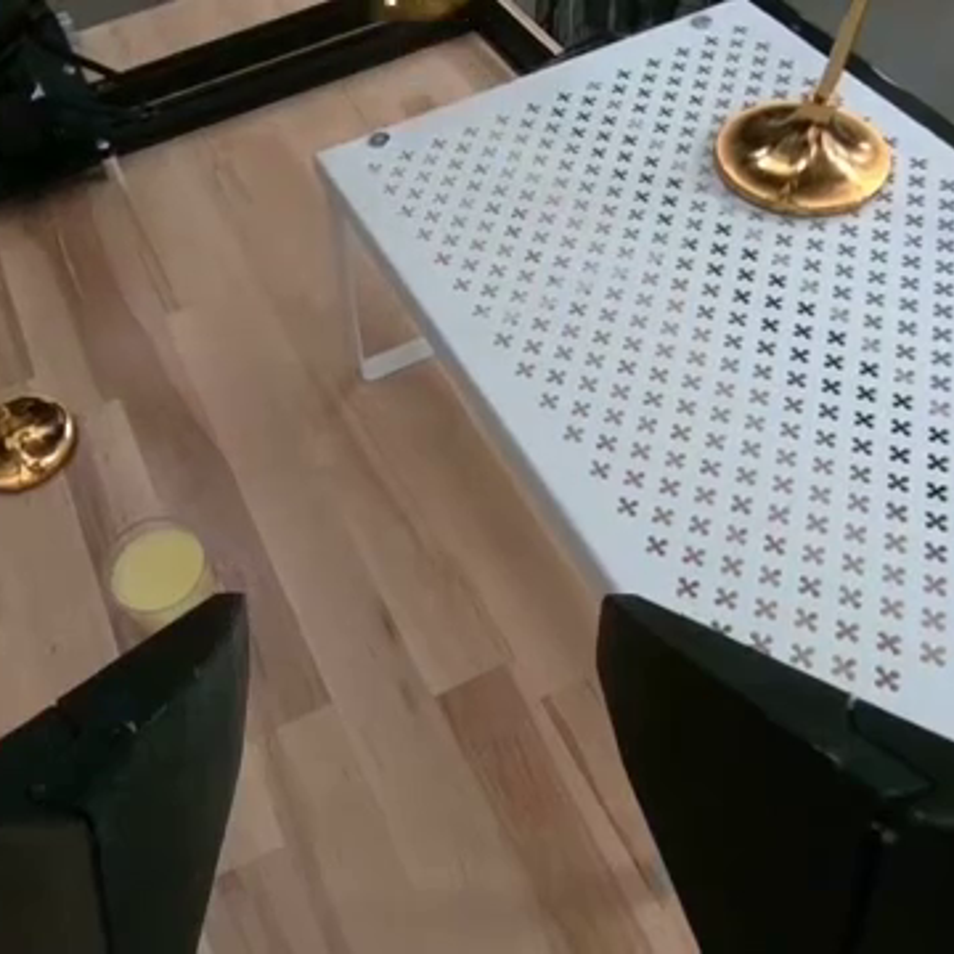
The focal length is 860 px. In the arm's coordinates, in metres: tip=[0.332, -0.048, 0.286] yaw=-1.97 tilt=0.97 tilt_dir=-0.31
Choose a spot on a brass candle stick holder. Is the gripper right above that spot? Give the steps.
Brass candle stick holder: pixel (19, 438)
Spot straight below the gripper: (475, 931)
Gap right in the image: about -0.243 m
Gap up in the image: about 0.256 m
Image right, in the arm's axes = (cos(yaw), sin(yaw)) = (cos(-1.97), sin(-1.97)) = (-0.389, -0.921)
Image up, in the arm's axes = (-sin(yaw), cos(yaw)) = (0.921, -0.389)
Move = gap right * image right + gap up * image up = -0.243 * (-0.389, -0.921) + 0.256 * (0.921, -0.389) = (0.330, 0.124) m
New position = tip + move = (0.332, -0.048) + (0.330, 0.124) = (0.662, 0.076) m
Length of the move = sqrt(0.330^2 + 0.124^2) = 0.353 m
Lined up (within 0.02 m)? 0.353 >= 0.02, so no
